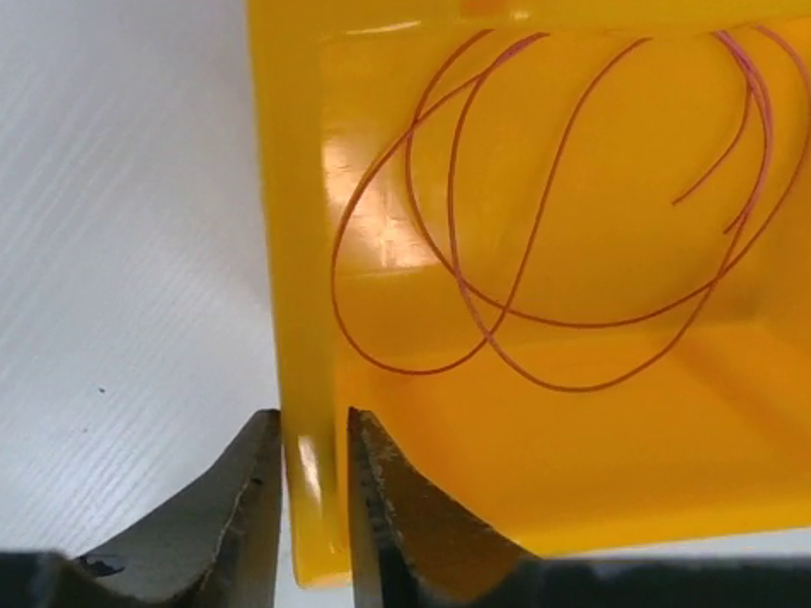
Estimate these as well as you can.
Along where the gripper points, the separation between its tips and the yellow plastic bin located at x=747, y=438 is 0.021 metres.
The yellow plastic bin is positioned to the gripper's right.
